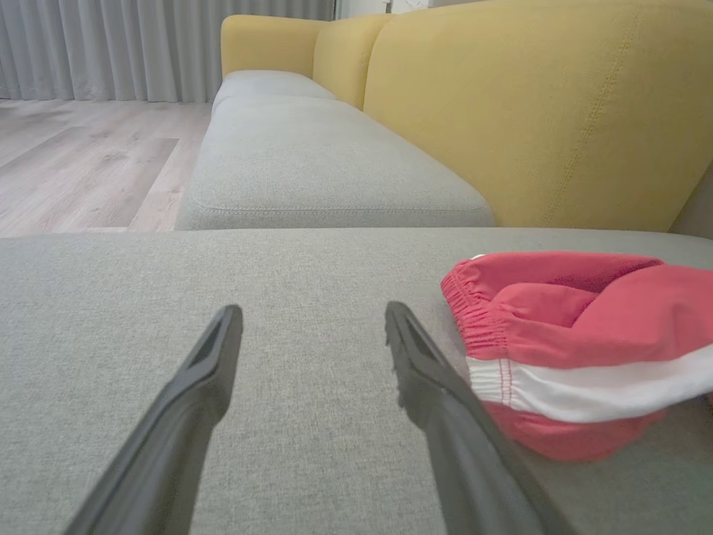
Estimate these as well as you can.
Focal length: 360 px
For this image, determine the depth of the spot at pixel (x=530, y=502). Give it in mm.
56
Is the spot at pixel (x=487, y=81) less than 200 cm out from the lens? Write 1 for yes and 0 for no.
1
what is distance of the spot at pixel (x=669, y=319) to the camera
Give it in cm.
19.2
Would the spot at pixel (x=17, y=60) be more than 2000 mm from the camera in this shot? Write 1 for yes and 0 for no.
1
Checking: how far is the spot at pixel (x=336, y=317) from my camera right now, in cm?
27.2
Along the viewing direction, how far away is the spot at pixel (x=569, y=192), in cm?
63.8
